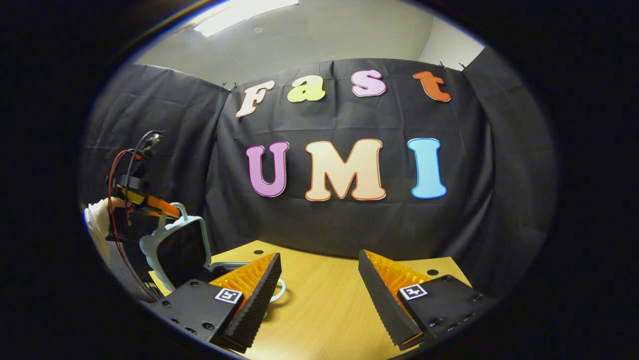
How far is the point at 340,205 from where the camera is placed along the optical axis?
69.6 cm

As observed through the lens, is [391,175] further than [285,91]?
No

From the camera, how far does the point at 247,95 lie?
1051mm

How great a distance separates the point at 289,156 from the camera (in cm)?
79.4

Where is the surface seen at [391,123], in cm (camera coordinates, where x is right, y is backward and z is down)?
(34.6, -68.0, -33.2)

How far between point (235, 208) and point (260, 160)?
1.269 feet

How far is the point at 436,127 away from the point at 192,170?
1491mm

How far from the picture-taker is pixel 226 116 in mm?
1041

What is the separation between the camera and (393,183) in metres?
0.635

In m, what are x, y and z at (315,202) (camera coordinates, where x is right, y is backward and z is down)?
(-0.019, -0.731, 0.094)

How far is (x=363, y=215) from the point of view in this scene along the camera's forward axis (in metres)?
0.665

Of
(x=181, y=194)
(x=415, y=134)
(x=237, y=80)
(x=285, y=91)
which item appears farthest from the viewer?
(x=237, y=80)

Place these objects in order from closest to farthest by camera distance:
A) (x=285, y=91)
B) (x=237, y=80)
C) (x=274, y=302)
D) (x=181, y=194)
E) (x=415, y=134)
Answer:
(x=274, y=302) < (x=415, y=134) < (x=181, y=194) < (x=285, y=91) < (x=237, y=80)

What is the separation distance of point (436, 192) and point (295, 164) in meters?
0.674

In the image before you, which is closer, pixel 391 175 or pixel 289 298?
pixel 289 298

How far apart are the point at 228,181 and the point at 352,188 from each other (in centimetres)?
77.4

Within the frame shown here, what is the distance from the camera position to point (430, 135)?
23.88 inches

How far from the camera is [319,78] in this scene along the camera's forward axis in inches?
34.73

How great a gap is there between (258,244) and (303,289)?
478 mm

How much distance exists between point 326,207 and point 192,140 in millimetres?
1052

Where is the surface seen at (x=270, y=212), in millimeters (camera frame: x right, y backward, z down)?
(-262, -810, 168)

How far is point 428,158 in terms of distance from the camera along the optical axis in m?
0.596

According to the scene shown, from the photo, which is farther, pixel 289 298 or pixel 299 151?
pixel 299 151
